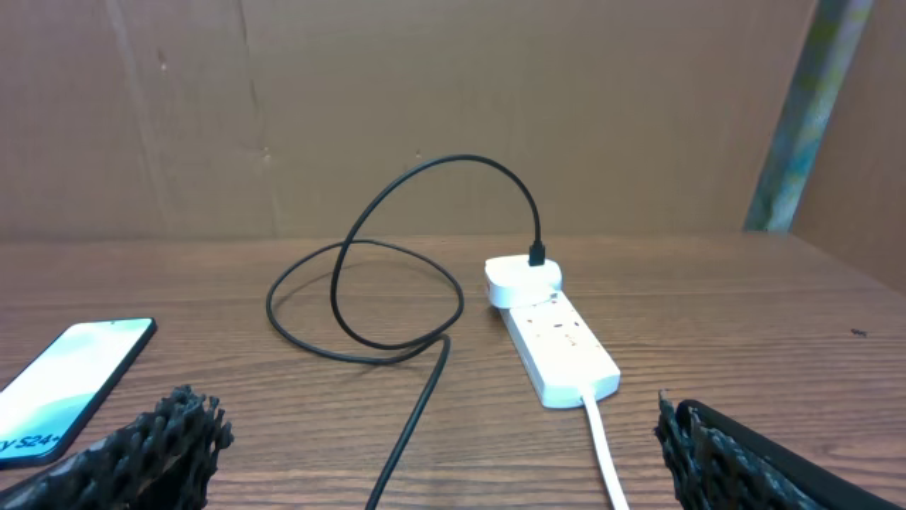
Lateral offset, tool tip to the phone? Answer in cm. 29.5 cm to the left
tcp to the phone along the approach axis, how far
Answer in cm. 18.7 cm
